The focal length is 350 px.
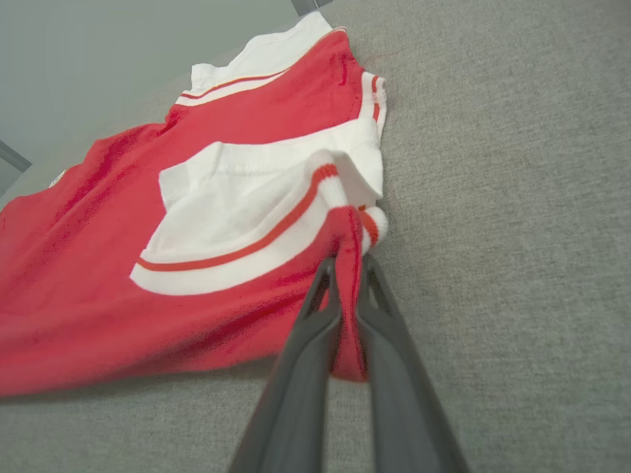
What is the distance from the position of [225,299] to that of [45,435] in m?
0.149

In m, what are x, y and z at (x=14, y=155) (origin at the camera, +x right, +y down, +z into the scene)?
(-0.922, -0.248, 1.110)

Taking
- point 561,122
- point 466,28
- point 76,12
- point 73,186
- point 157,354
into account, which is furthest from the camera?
point 76,12

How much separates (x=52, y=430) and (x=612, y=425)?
262mm

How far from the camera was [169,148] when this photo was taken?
28.0 centimetres

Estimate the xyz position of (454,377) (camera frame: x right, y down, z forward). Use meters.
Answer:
(0.047, 0.048, 0.115)

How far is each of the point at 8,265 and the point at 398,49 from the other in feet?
1.169

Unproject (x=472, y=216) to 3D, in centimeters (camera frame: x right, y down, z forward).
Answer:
(6.3, -0.8, 13.7)

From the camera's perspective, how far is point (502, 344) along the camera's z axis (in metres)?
0.112

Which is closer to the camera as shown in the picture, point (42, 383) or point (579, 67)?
point (579, 67)

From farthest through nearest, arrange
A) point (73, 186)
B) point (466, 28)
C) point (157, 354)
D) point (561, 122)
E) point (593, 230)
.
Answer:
point (73, 186)
point (466, 28)
point (157, 354)
point (561, 122)
point (593, 230)

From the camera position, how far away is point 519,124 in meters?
0.148

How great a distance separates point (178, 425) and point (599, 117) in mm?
222

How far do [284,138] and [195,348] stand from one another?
0.124 meters

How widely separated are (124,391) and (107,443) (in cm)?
2.5

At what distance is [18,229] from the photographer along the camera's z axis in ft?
1.161

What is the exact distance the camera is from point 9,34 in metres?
0.795

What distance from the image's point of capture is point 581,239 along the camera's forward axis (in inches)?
4.52

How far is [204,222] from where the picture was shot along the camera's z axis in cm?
18.3

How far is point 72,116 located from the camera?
0.969 m

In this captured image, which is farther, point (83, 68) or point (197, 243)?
point (83, 68)

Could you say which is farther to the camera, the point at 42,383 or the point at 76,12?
the point at 76,12

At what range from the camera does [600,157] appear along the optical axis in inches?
4.91
